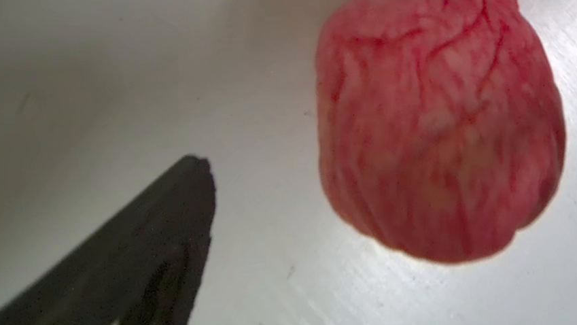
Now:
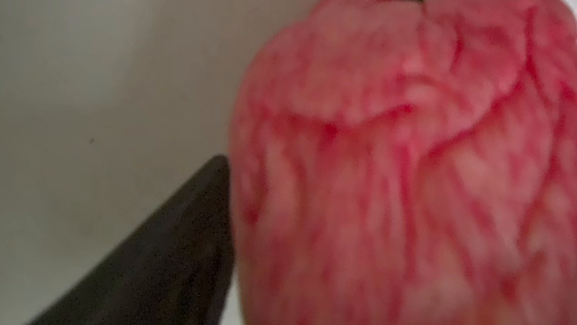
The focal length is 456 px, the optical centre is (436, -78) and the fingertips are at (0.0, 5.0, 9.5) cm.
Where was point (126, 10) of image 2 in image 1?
[226, 7]
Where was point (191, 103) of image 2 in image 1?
[265, 71]
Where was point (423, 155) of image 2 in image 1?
[428, 52]
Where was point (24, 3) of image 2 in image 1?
[160, 1]
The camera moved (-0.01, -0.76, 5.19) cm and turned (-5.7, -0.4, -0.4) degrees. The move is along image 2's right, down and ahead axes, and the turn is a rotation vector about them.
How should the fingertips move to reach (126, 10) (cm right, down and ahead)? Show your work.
Match in image 1: (226, 7)
Lens distortion: small
Corrected for the turn = (226, 7) rotated by (5.7, 0.4, 0.4) degrees = (232, -41)
Shift in x = 232 − 126 = 106 px
Pixels from centre = 232 − 436 = -204 px
Depth = (focal length × move right − pixels from centre × move ahead) ÷ shift = (456 × (-0.01) − (-204) × 5.19) ÷ 106 = (-4.56 − (-1058.76)) ÷ 106 = 1054.2 ÷ 106 = 9.9 cm
Right of the camera = (x − centre x) × depth ÷ focal length = (126 − 436) × 9.9 ÷ 456 = -6.7 cm
Down from the camera = (y − centre y) × depth ÷ focal length = (10 − (-78)) × 9.9 ÷ 456 = 1.9 cm
From the fingertips = (right, down, depth) − fingertips = (-6.7, 1.9, 9.9) − (0.0, 5.0, 9.5) = (-6.7, -3.1, 0.4) cm
Between the fingers? no
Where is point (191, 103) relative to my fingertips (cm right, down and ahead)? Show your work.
Match in image 1: (265, 71)
Lens distortion: small
Corrected for the turn = (265, 71) rotated by (5.7, 0.4, 0.4) degrees = (272, 21)
Shift in y = 21 − 103 = -82 px
Pixels from centre = 21 − (-78) = 99 px
Depth = (focal length × move down − pixels from centre × move ahead) ÷ shift = (456 × (-0.76) − 99 × 5.19) ÷ (-82) = (-346.56 − 513.81) ÷ (-82) = -860.37 ÷ (-82) = 10.5 cm
Right of the camera ≈ -5.7 cm
Down from the camera ≈ 3.9 cm
From the fingertips = (right, down, depth) − fingertips = (-5.7, 3.9, 10.5) − (0.0, 5.0, 9.5) = (-5.7, -1.1, 1.0) cm
Between the fingers? no
